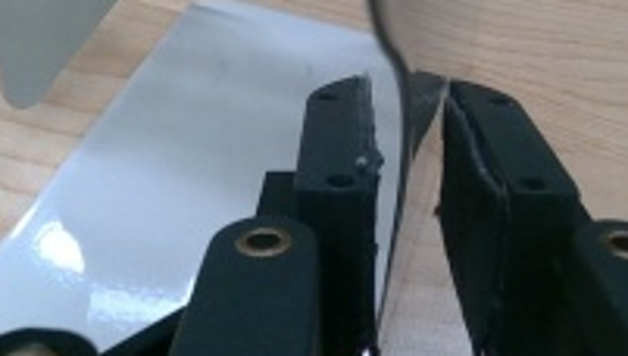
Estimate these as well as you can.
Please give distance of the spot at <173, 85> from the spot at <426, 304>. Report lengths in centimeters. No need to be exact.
It's about 9 centimeters.
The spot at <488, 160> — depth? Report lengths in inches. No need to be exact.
The camera is 3 inches from the spot at <488, 160>.
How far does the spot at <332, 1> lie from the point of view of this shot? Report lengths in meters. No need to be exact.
Somewhere near 0.21 meters.
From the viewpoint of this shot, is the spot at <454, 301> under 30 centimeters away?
yes
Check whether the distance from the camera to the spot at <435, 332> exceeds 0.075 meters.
yes
